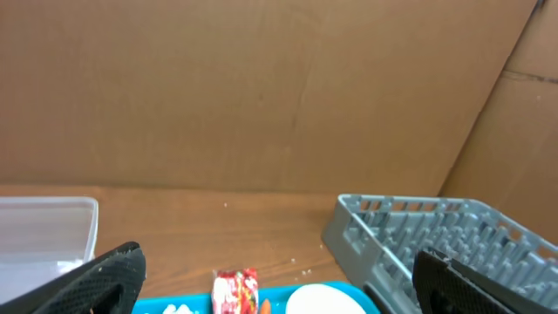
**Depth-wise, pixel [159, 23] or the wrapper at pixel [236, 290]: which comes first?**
The wrapper at pixel [236, 290]

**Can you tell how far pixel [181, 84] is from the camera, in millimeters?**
Approx. 583 mm

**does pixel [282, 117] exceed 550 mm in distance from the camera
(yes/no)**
Yes

